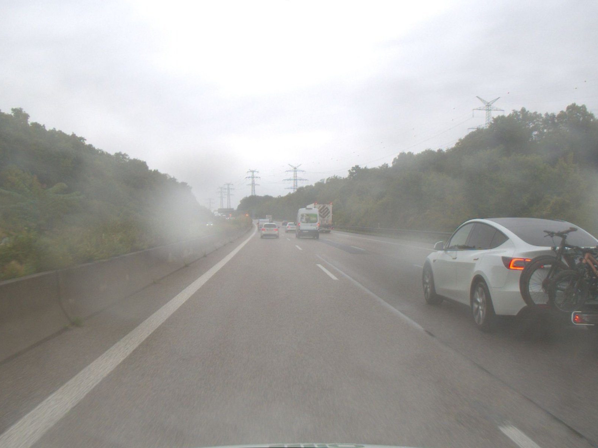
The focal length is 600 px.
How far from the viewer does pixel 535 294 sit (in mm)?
7064

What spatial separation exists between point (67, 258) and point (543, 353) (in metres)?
6.79

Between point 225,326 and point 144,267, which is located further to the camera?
point 144,267

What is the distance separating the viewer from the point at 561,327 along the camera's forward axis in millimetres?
6798

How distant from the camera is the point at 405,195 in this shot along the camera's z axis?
74353mm

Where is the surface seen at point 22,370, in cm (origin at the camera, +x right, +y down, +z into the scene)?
(-287, 145, 620)

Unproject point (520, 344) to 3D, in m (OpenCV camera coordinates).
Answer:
(2.55, 1.32, 7.03)

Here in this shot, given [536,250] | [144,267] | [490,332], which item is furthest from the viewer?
[144,267]

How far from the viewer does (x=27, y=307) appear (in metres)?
7.32

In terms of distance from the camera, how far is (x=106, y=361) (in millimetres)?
6611

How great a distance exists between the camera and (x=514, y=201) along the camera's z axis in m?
39.5

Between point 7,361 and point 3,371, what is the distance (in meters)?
0.24

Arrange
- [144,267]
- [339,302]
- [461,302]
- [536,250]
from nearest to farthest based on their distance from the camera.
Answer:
1. [536,250]
2. [461,302]
3. [339,302]
4. [144,267]

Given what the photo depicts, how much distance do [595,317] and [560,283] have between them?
1.60 feet

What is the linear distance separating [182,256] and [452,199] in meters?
46.1

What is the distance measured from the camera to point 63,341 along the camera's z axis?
7704 millimetres

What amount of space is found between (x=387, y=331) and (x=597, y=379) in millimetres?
2960

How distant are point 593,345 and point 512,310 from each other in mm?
1058

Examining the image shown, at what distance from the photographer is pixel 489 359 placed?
22.7 ft

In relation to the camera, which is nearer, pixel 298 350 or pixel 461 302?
pixel 298 350

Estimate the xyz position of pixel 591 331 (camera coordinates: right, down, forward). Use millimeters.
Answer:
(3178, 1116, 6646)

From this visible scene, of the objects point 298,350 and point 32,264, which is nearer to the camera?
point 298,350

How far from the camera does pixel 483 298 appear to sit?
29.0 ft
